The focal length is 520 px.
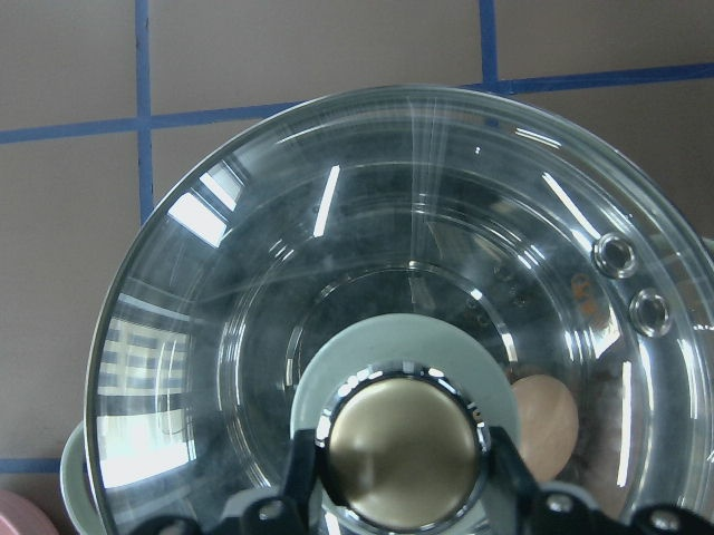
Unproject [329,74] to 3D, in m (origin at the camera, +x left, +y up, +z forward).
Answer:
(0.023, 0.131, 0.354)

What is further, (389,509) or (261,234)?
(261,234)

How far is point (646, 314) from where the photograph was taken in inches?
8.31

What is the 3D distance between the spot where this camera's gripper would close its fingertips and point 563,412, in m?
0.115

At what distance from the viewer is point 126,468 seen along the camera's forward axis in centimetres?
21.0

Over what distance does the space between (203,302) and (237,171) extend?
0.217ft

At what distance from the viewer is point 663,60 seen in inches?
13.08

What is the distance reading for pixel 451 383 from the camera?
0.491ft

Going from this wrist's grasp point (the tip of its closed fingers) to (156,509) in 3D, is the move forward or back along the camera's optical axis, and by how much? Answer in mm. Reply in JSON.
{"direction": "forward", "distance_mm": 54}

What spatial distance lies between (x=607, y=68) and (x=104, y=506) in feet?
1.207

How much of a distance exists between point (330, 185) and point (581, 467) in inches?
7.05

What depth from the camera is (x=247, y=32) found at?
0.363 meters

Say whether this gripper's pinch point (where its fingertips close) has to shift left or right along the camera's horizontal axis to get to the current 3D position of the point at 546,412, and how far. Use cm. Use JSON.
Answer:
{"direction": "right", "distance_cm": 7.5}

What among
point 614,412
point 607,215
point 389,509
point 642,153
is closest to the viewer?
point 389,509

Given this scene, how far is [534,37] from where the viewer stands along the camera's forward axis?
34.2 cm

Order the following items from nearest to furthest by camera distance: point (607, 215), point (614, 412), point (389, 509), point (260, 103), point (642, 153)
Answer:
point (389, 509) → point (607, 215) → point (614, 412) → point (642, 153) → point (260, 103)

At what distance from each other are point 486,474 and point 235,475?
5.80 inches

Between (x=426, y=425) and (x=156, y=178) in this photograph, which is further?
(x=156, y=178)

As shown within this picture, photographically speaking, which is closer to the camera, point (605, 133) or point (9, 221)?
point (605, 133)

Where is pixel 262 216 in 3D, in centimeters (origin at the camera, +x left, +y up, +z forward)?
(4.8, 2.2, 24.2)

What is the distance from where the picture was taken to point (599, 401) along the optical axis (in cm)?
24.1

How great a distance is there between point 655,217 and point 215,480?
0.716 feet

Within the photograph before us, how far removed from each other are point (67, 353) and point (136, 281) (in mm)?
192

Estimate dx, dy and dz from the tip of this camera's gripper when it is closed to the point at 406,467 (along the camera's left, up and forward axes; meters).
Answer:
(-0.001, 0.003, -0.017)

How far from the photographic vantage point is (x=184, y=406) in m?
0.238

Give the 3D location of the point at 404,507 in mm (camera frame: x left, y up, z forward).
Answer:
(-11, -67, 142)

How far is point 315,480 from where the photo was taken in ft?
0.436
